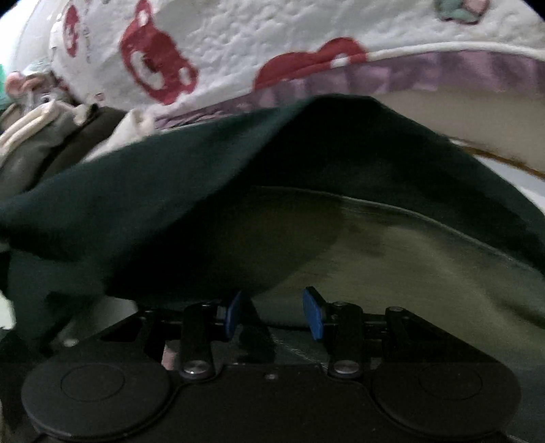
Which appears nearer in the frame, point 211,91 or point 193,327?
point 193,327

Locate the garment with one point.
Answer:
(170, 204)

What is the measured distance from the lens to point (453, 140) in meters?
0.24

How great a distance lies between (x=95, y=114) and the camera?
0.38m

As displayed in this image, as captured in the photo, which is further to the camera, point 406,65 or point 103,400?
point 406,65

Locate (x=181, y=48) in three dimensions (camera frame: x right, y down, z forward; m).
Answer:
(-0.156, -0.322, 0.327)

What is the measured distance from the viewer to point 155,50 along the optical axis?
1.133 ft

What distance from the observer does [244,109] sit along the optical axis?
388mm

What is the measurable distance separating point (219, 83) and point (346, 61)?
21.9cm

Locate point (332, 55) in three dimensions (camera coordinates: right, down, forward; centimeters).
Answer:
(7.3, -21.5, 24.1)

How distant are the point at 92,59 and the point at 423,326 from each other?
83.8 cm

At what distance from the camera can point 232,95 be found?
0.37 metres

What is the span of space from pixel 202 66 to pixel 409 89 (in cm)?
32.5

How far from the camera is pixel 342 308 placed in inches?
3.56

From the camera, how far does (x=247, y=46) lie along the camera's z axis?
282 mm

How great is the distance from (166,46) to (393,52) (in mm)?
377

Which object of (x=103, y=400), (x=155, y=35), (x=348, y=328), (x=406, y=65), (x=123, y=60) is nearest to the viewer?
(x=103, y=400)

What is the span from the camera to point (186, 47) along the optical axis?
322 mm
